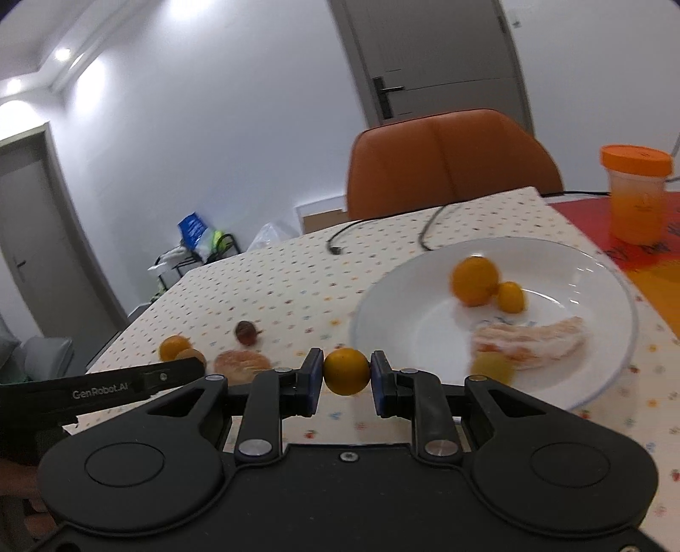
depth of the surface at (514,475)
44 millimeters.

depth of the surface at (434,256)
291 millimeters.

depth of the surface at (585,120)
837 millimeters.

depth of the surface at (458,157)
624 millimeters.

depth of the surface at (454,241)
383 millimeters.

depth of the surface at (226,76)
1452 millimeters.

